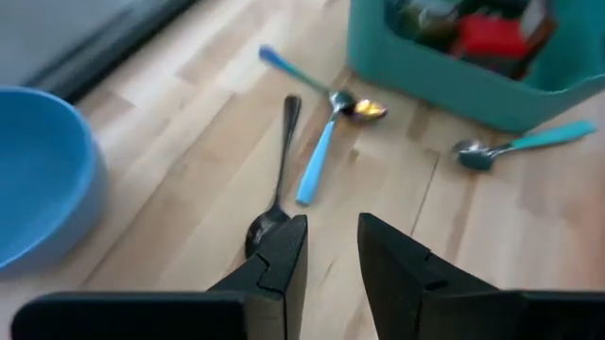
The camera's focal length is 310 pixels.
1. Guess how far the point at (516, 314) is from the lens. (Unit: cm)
It's about 4cm away.
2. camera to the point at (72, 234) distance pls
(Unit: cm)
About 21cm from the camera.
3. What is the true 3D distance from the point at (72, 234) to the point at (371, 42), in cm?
Roughly 31cm in a straight line.
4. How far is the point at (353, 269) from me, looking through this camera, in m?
About 0.27m from the camera.
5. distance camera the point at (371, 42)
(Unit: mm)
The camera is 319mm from the point at (371, 42).
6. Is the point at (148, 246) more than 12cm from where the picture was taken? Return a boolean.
True
